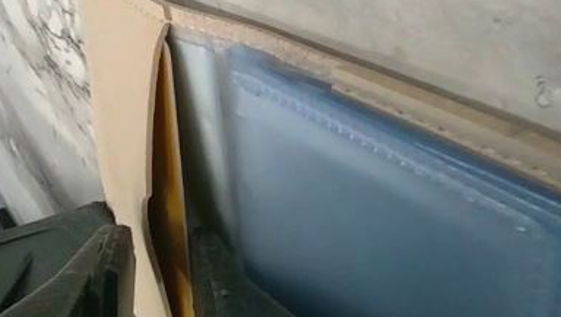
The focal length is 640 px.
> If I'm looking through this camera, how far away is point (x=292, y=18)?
approximately 101 mm
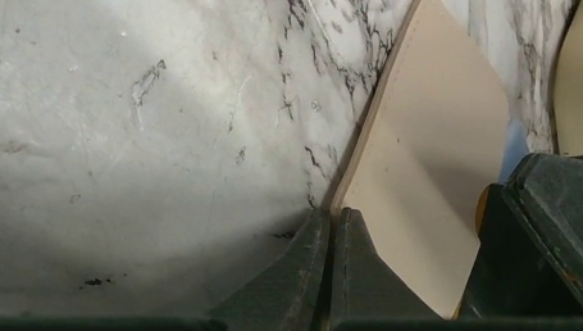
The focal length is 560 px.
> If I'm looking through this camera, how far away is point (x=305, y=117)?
approximately 137 mm
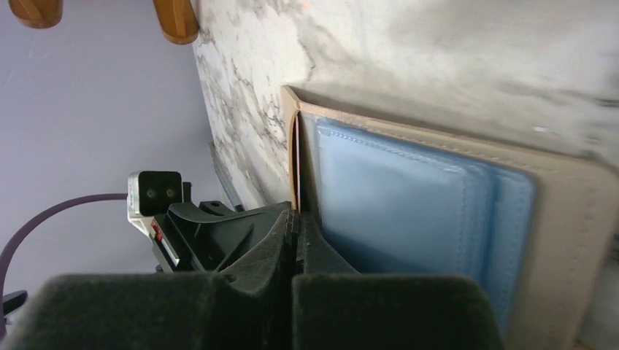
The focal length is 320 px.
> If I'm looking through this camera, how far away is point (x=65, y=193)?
approximately 541 mm
